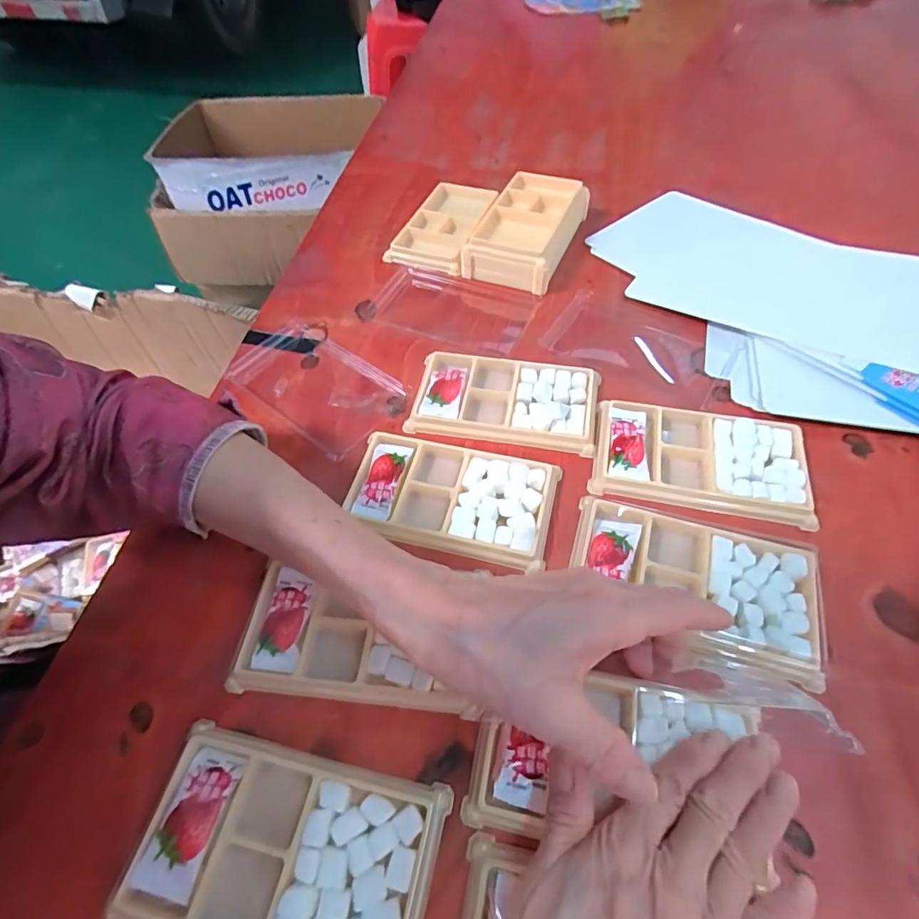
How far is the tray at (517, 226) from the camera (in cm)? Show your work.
Edge pixels: (556, 177), (498, 285)
Real size ≈ 11.8 cm
Size in the image = √((556 − 498)² + (285 − 177)²) = 123 px
Focal length ≈ 500 px
Distance from the camera = focal length × real size ÷ size in the image = 500 × 11.8 ÷ 123 = 48.0 cm
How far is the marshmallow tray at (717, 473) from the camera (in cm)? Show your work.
Edge pixels: (597, 447), (810, 479)
Real size ≈ 14.4 cm
Size in the image = √((810 − 597)² + (479 − 447)²) = 215 px
Distance from the camera = focal length × real size ÷ size in the image = 500 × 14.4 ÷ 215 = 33.5 cm
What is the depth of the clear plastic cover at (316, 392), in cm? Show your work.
Edge pixels: (247, 332), (375, 427)
Real size ≈ 12.7 cm
Size in the image = √((375 − 247)² + (427 − 332)²) = 159 px
Distance from the camera = focal length × real size ÷ size in the image = 500 × 12.7 ÷ 159 = 39.9 cm
